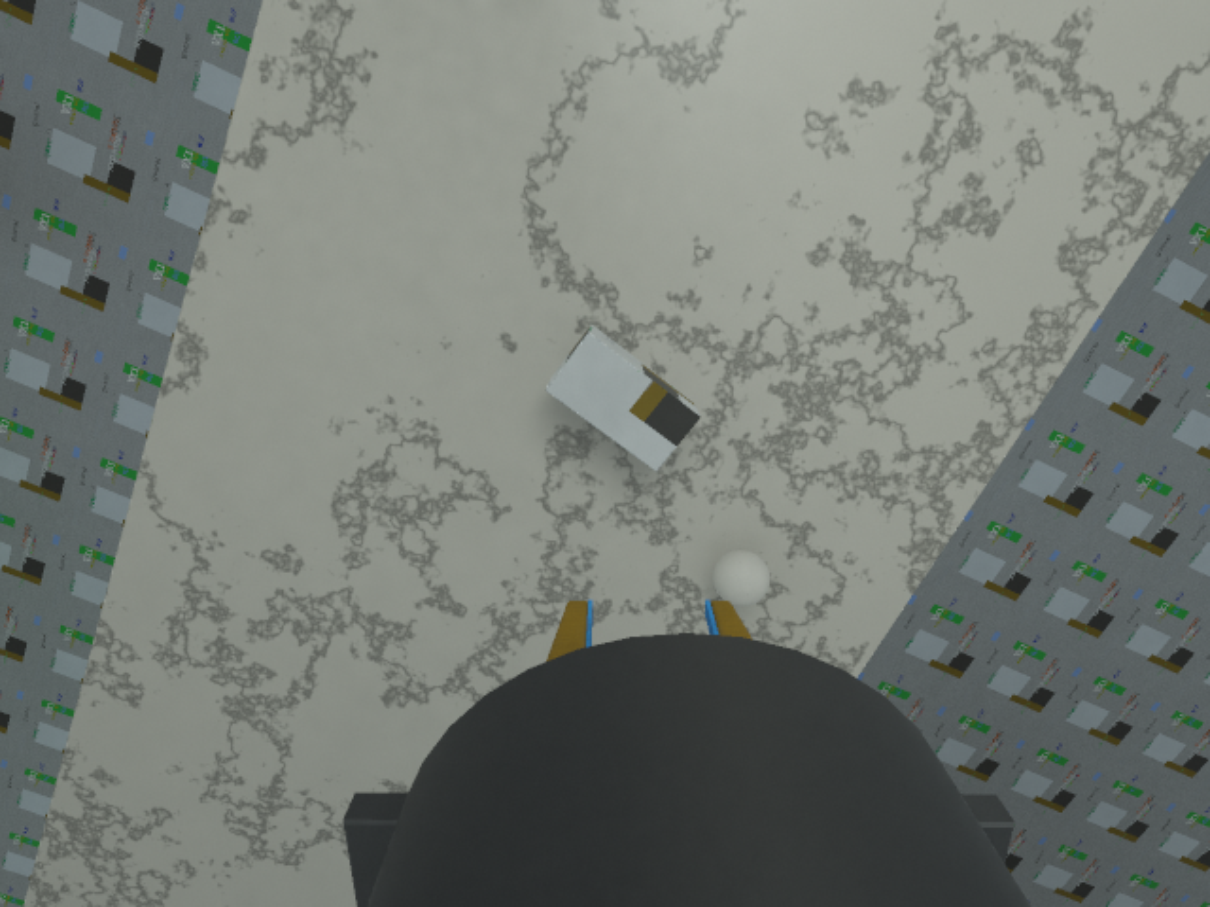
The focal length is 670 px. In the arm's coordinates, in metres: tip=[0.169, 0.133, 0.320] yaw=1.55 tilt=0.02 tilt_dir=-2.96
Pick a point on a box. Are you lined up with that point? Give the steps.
Box: pixel (622, 397)
Where the gripper would land: (626, 386)
Offset right in the image ≈ -0.002 m
Offset up in the image ≈ -0.007 m
Image right, in the arm's axes = (cos(yaw), sin(yaw)) = (cos(1.55), sin(1.55)) = (0.021, 1.000)
Image up, in the arm's axes = (-sin(yaw), cos(yaw)) = (-1.000, 0.021)
Move = offset right × image right + offset up × image up = -0.002 × (0.021, 1.000) + (-0.007) × (-1.000, 0.021) = (0.007, -0.002) m
New position = tip + move = (0.169, 0.133) + (0.007, -0.002) = (0.176, 0.131) m
Length of the move = √(0.007² + (-0.002)²) = 0.007 m
Lined up (within 0.02 m)? 0.007 < 0.02, so yes
